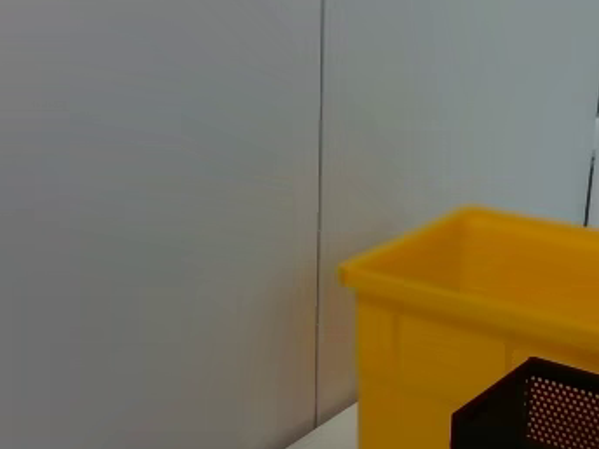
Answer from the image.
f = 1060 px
(1) Is the spot at [324, 317] in excess of 12in from the lens?
Solution: Yes
(2) How far into the scene is the spot at [169, 336], counting from the camera in inches?
Solution: 20.2
(3) Tell me the distance from the camera to the spot at [87, 140]. Measure in inches.
Solution: 17.6
(4) How far does the camera sit from the spot at [504, 126] in inches?
Solution: 30.3
(5) What's the straight distance from the spot at [169, 336] over to the spot at [504, 126] in inches?
Solution: 13.9
(6) Pick the nearer of the spot at [345, 312] and the spot at [141, 134].
Solution: spot at [141, 134]
(7) Tell me how far into the scene the spot at [432, 70] sits, measured from the camera. Measure in inches.
Solution: 26.3
(8) Kindly provide the distance between the spot at [324, 317] and the spot at [432, 70]. Measure in inches.
Solution: 6.8
